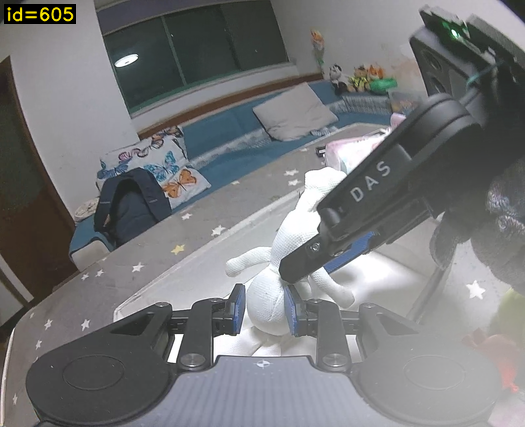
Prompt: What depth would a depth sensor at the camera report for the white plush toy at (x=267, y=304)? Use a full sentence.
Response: In camera coordinates, the white plush toy at (x=267, y=304) has a depth of 16.9 centimetres.

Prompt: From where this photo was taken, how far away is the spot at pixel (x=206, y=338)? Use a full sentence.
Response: The image puts the spot at pixel (x=206, y=338) at a depth of 7.3 centimetres.

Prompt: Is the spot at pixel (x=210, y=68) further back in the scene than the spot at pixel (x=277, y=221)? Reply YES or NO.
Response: YES

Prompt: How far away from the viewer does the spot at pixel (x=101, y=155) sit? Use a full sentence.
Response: The z-distance from the camera to the spot at pixel (x=101, y=155) is 149.5 centimetres.

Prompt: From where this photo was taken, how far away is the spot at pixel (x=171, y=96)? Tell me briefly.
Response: The depth of the spot at pixel (x=171, y=96) is 203.4 centimetres.

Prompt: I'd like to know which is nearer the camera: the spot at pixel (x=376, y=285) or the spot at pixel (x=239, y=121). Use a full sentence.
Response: Between the spot at pixel (x=376, y=285) and the spot at pixel (x=239, y=121), the one closer to the camera is the spot at pixel (x=376, y=285).

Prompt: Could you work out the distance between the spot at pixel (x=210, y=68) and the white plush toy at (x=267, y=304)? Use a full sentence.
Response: The distance separating the spot at pixel (x=210, y=68) and the white plush toy at (x=267, y=304) is roughly 284.9 centimetres.

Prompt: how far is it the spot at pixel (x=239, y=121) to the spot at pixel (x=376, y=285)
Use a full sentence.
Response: distance from the spot at pixel (x=239, y=121) to the spot at pixel (x=376, y=285) is roughly 188.8 centimetres

